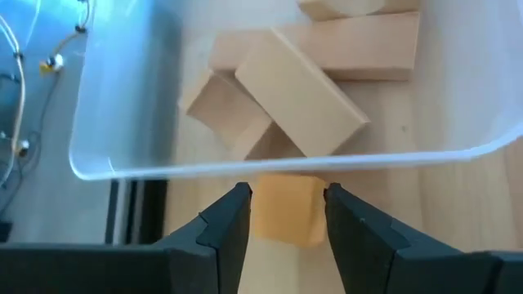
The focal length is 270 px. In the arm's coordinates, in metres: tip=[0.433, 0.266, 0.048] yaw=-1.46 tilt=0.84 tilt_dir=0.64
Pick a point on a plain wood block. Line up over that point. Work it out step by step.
Plain wood block: at (283, 209)
Going straight down, the gripper lands at: (300, 200)
Error right in the picture ≈ -0.009 m
Error up in the picture ≈ -0.004 m
Picture right, in the arm's axes = (cos(yaw), sin(yaw)) = (cos(-1.46), sin(-1.46)) = (0.111, -0.994)
Picture up, in the arm's axes = (-sin(yaw), cos(yaw)) = (0.994, 0.111)
Move = error right · picture right + error up · picture up = -0.009 · (0.111, -0.994) + (-0.004) · (0.994, 0.111) = (-0.005, 0.009) m
Goal = tip + move = (0.433, 0.266) + (-0.005, 0.009) = (0.428, 0.275) m
Distance to move = √((-0.005)² + 0.009²) = 0.010 m
Lined up before moving (within 0.02 m)? 0.010 < 0.02, so yes
